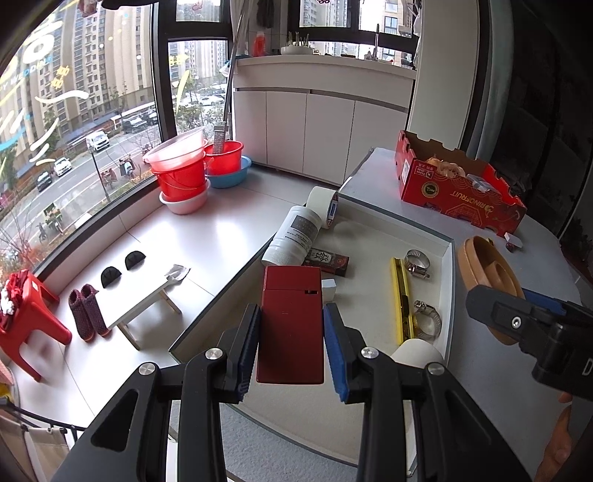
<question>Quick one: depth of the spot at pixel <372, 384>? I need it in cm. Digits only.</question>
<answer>6.4</answer>
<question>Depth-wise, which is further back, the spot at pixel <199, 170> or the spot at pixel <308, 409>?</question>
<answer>spot at pixel <199, 170></answer>
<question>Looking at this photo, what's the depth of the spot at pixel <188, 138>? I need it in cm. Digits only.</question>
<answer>98.0</answer>
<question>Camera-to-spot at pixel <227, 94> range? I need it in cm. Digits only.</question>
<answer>115.8</answer>
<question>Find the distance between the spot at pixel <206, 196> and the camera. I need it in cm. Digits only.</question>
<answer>128.0</answer>
